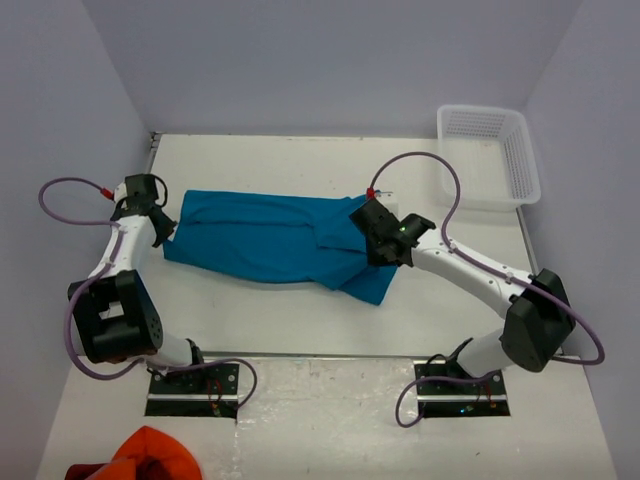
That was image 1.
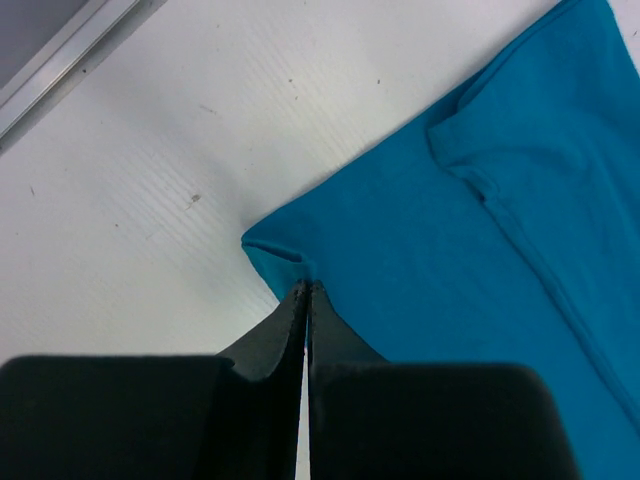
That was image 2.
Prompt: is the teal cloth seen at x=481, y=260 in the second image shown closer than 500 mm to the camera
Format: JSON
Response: {"value": true}

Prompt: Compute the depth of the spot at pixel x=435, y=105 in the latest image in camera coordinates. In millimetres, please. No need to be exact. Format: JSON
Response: {"value_mm": 218}

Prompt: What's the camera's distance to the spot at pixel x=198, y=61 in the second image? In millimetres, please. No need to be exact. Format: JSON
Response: {"value_mm": 203}

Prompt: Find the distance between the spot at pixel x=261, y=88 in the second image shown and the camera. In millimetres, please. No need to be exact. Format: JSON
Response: {"value_mm": 209}

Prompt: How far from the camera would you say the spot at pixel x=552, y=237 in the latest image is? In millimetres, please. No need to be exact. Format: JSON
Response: {"value_mm": 244}

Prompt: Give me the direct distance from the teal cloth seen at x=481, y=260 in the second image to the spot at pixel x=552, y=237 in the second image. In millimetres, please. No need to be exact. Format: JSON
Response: {"value_mm": 47}

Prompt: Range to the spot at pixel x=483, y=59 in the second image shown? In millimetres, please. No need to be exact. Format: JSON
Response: {"value_mm": 217}

